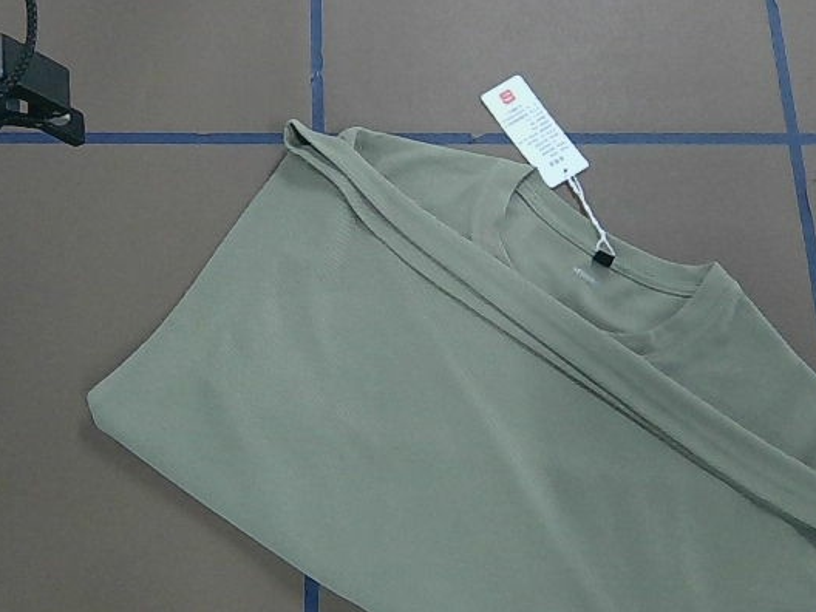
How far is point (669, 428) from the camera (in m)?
0.805
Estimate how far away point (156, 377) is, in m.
0.800
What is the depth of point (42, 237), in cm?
86.3
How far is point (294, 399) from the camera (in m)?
0.804
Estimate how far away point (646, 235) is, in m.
0.868
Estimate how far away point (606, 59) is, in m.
0.930
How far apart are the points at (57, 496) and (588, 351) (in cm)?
41.2
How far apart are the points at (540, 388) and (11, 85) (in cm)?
45.0
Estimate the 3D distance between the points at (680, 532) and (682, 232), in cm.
23.9
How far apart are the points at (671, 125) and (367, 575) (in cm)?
44.8
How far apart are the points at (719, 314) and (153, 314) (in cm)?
44.2
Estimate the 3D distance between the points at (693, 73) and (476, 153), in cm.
20.7
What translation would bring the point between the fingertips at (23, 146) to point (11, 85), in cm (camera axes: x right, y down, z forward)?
2.6, -2.0, -11.0
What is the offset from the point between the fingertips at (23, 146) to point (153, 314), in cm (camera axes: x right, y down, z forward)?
5.5, 11.4, 16.0
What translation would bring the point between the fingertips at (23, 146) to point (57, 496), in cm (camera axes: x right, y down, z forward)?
-0.6, 24.5, 10.6
